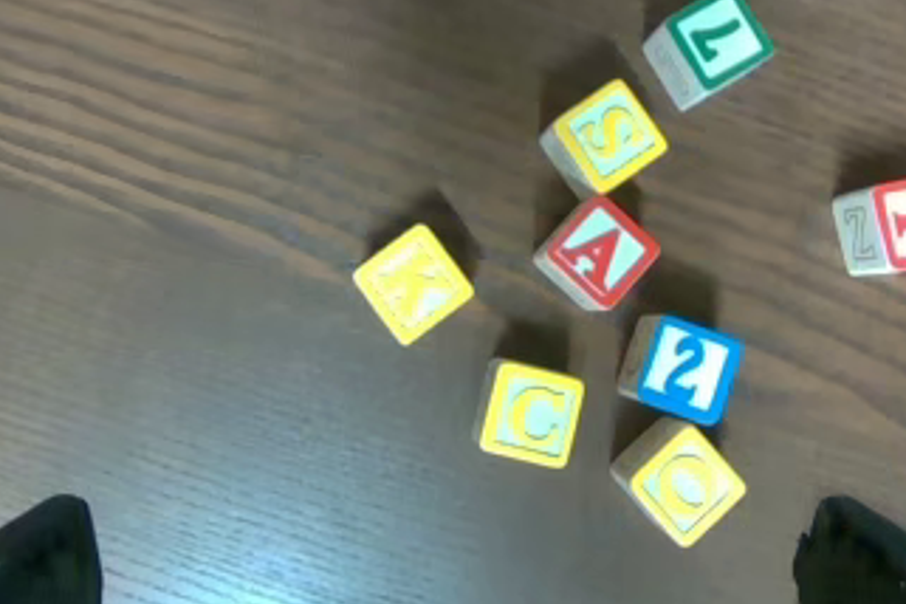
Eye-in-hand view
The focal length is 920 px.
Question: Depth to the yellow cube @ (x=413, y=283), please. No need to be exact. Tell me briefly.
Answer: 31cm.

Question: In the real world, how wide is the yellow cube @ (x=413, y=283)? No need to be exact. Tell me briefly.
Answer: Just about 3cm.

